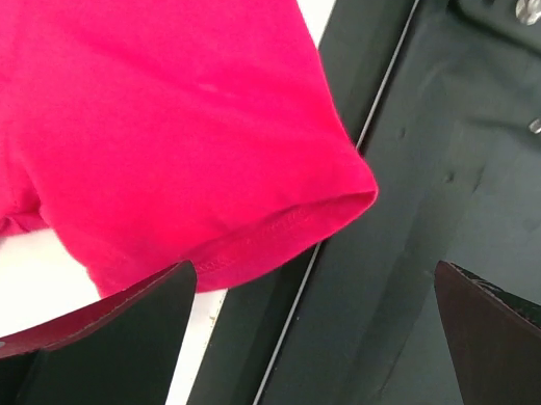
* **Euclidean distance to the red t-shirt at [161, 124] from fingertips:** 9.3 cm.
